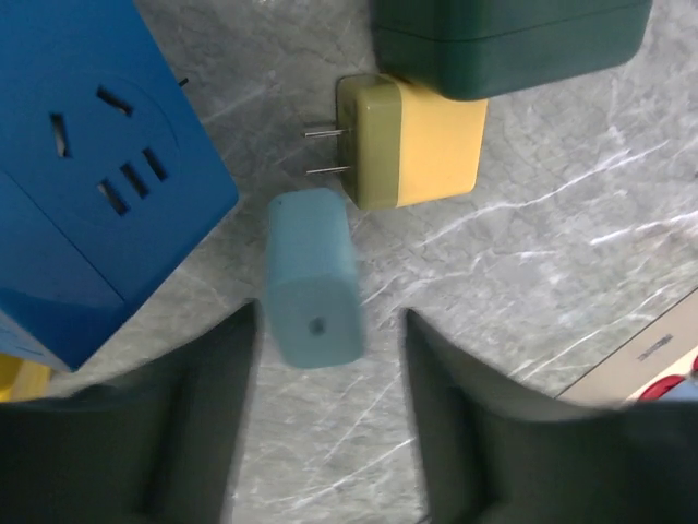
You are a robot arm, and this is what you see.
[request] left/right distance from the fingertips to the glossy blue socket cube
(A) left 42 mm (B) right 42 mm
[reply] (A) left 42 mm
